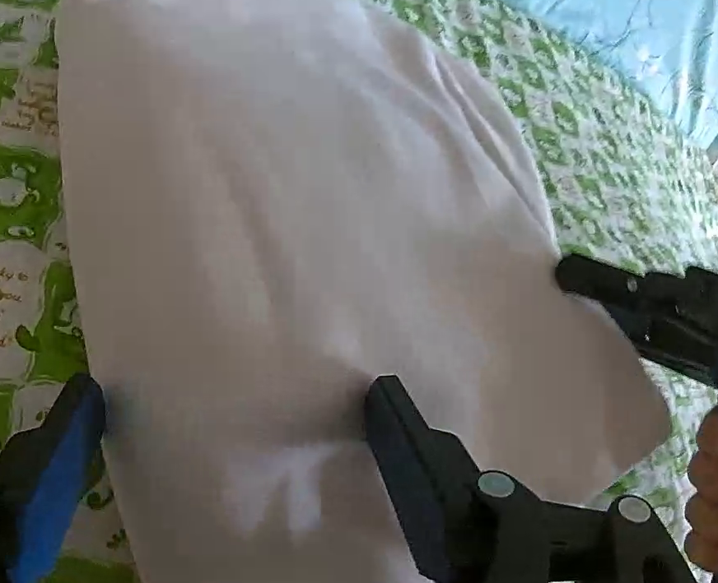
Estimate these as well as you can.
[INFO] the surface at <185, 252> camera distance: 12.6cm
[INFO] depth at the surface at <573, 275>: 22.5cm
[INFO] camera range to the surface at <13, 532>: 5.8cm
[INFO] line length the surface at <13, 532> to the surface at <58, 390>: 8.7cm
[INFO] lens-to-surface at <319, 369> distance: 12.9cm
